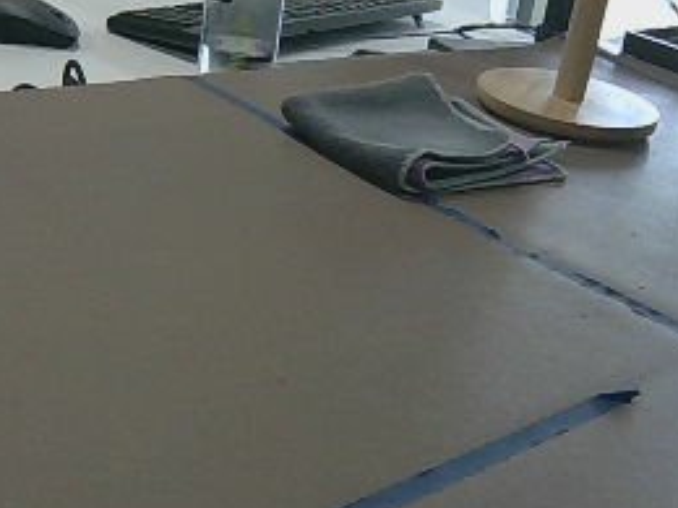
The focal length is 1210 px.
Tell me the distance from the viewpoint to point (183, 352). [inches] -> 18
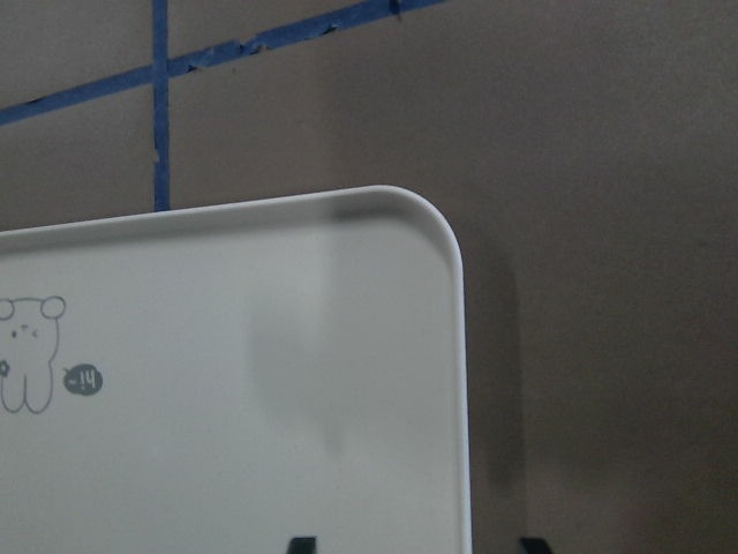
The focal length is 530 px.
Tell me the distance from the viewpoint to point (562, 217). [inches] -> 8
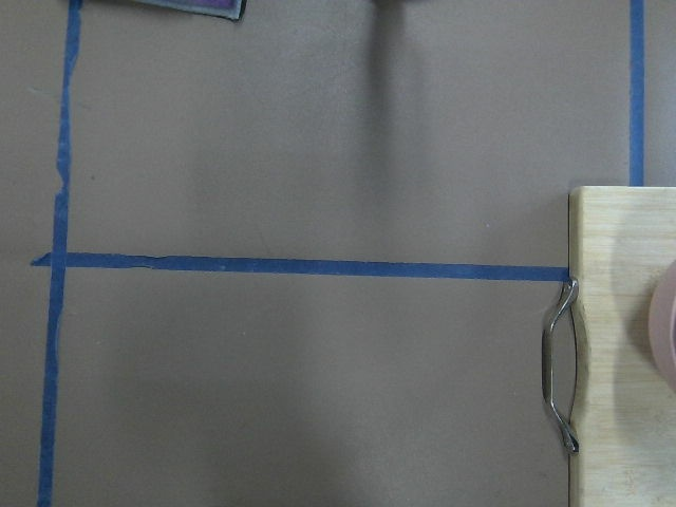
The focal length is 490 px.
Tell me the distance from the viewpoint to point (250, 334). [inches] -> 13
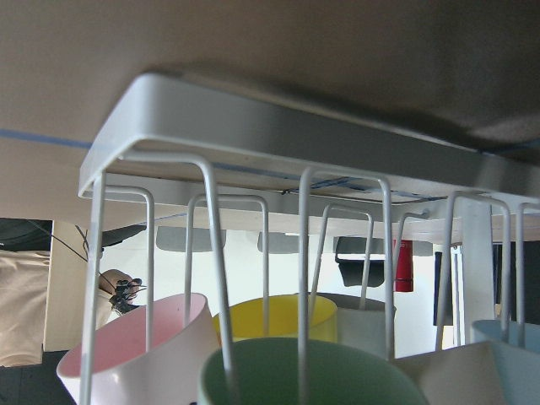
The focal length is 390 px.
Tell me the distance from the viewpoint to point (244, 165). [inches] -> 7
